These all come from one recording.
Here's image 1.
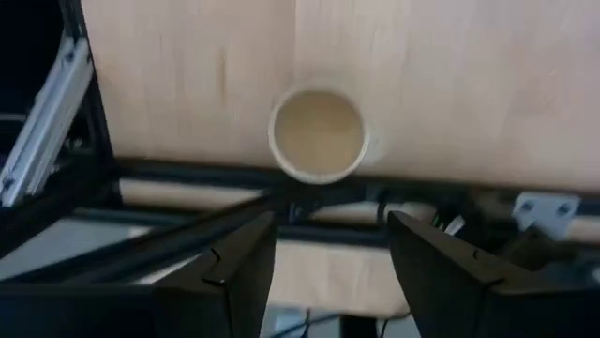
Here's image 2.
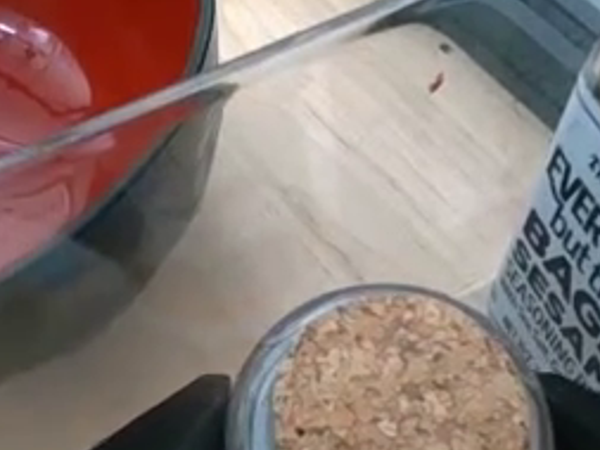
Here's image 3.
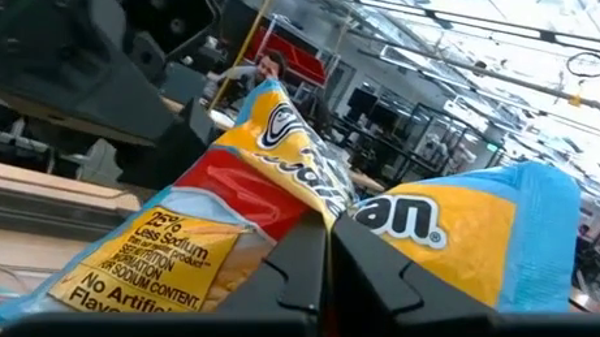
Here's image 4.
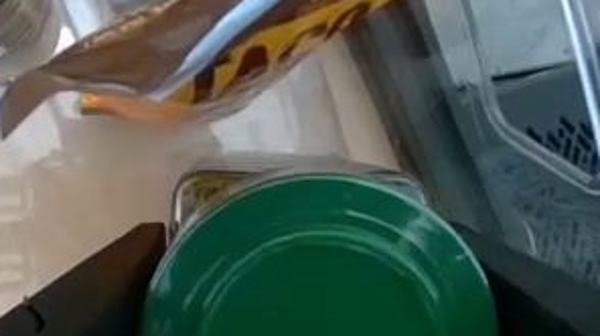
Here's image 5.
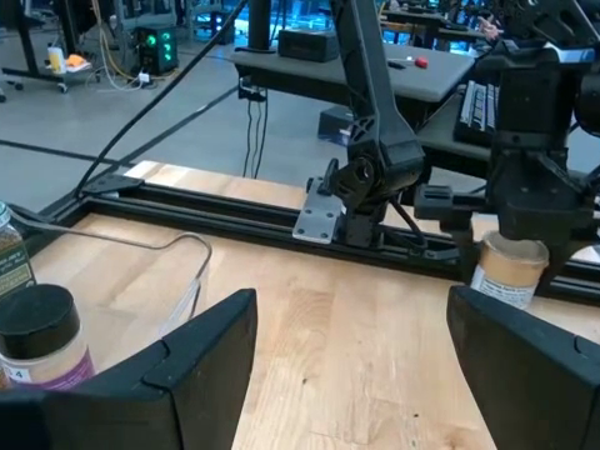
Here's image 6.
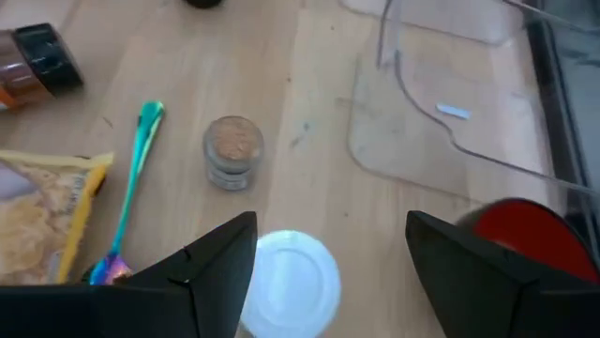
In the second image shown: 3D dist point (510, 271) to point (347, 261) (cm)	5.0
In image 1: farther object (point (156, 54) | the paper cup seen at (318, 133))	point (156, 54)
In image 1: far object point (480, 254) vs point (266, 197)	point (266, 197)
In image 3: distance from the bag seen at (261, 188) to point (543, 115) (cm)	589.0
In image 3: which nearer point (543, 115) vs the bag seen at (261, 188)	bag seen at (261, 188)
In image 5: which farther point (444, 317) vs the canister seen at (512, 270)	point (444, 317)
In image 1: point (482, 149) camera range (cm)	27.7
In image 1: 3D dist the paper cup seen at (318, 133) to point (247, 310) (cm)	11.7
